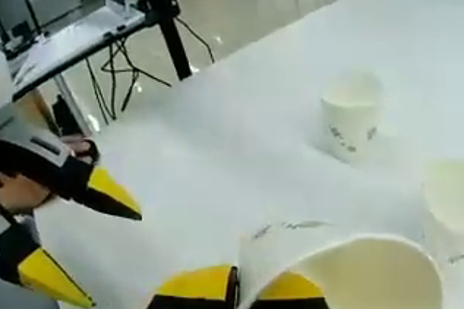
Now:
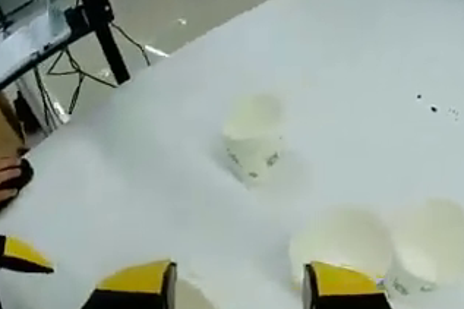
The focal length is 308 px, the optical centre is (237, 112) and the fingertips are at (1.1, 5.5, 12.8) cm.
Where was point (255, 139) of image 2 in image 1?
[362, 108]
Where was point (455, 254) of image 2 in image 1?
out of view
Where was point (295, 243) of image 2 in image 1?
[428, 191]
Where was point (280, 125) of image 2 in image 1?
[383, 97]
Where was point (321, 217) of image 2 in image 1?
[444, 169]
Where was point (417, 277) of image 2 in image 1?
out of view
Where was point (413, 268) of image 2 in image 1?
out of view
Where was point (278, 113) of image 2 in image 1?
[379, 87]
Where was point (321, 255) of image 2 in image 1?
[452, 202]
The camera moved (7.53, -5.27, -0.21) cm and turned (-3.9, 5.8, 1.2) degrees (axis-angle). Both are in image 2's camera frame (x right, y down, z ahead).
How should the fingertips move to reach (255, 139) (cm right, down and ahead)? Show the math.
Match in image 1: (362, 108)
Lens distortion: too large to triangulate
Depth ≈ 29.6 cm
Right of the camera = (x - centre x) * depth / focal length = (255 - 237) * 29.6 / 308 = 1.7 cm
Down from the camera = (y - centre y) * depth / focal length = (139 - 112) * 29.6 / 308 = 2.6 cm
Offset = (right, down, depth) - fingertips = (1.7, 2.6, 29.6) - (1.1, 5.5, 12.8) = (0.6, -2.9, 16.8) cm
Between the fingers? no
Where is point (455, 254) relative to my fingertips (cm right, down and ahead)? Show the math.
Match in image 1: out of view, so can't triangulate
Depth ≈ 16.4 cm
Right of the camera ≈ 15.8 cm
Down from the camera ≈ 10.2 cm
Offset = (right, down, depth) - fingertips = (15.8, 10.2, 16.4) - (1.1, 5.5, 12.8) = (14.7, 4.7, 3.6) cm
Between the fingers? no
